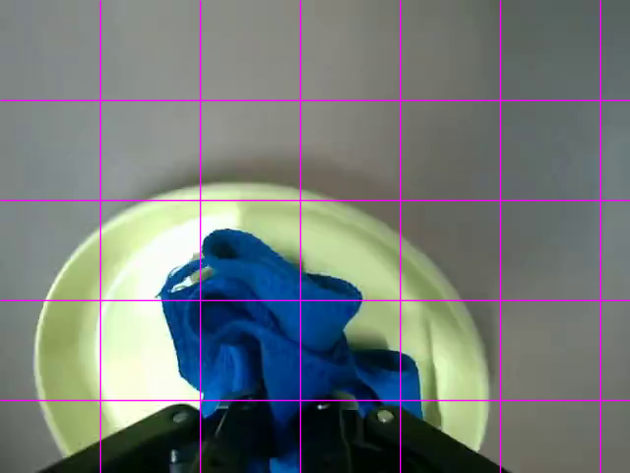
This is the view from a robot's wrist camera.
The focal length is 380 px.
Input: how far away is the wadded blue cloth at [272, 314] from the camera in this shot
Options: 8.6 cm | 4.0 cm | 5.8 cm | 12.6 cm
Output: 12.6 cm
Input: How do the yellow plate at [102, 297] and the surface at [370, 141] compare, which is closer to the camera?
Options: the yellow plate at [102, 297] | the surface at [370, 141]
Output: the surface at [370, 141]
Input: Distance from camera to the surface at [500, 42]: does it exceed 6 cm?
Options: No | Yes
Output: Yes
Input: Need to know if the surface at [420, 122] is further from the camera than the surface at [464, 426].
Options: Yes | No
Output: No
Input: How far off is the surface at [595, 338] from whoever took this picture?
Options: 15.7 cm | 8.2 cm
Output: 15.7 cm
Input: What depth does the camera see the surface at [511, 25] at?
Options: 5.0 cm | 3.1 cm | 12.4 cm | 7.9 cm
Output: 12.4 cm
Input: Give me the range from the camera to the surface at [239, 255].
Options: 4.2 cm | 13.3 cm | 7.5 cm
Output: 13.3 cm
